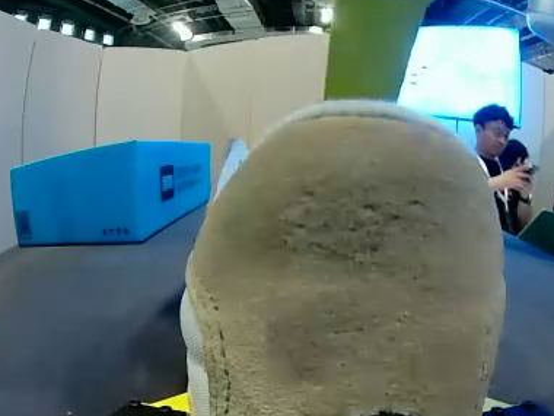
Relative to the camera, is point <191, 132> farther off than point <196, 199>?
Yes
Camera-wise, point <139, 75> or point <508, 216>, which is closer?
Point <508, 216>
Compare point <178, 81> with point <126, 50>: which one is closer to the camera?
Point <126, 50>
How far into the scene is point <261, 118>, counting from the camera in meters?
2.5 metres
